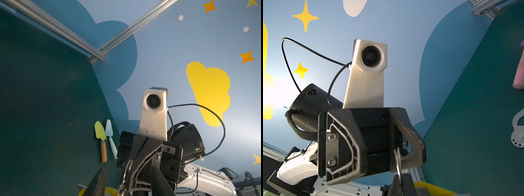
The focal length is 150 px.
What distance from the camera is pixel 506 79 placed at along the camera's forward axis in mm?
413

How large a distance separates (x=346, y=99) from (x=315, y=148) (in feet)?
0.622

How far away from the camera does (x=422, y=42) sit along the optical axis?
2.188 ft

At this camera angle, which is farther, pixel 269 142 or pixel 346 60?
pixel 269 142

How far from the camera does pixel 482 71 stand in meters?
0.536

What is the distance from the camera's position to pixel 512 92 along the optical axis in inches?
14.73

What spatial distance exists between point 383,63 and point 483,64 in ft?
1.729

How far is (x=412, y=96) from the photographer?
0.715m

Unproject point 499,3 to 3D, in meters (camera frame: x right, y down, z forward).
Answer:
(0.444, -0.368, 0.591)

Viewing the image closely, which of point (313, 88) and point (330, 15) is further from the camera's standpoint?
point (330, 15)

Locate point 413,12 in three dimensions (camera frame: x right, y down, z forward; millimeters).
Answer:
(87, -350, 639)

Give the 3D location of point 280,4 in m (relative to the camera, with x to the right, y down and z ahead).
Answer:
(-0.439, -0.343, 0.598)

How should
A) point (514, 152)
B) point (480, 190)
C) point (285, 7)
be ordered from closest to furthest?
point (514, 152) → point (480, 190) → point (285, 7)

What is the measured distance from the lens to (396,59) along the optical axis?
2.212 ft

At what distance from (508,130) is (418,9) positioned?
0.551 meters

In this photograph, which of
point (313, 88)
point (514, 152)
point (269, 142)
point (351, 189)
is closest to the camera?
point (313, 88)

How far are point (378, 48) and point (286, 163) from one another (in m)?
0.344

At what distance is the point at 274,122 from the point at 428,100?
2.318ft

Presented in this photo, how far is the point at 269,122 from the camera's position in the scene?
0.687 metres

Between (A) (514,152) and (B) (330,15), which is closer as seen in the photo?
(A) (514,152)

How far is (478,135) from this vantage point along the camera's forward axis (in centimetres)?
41.4

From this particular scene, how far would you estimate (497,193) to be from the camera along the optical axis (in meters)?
0.302

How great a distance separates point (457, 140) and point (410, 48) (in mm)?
410
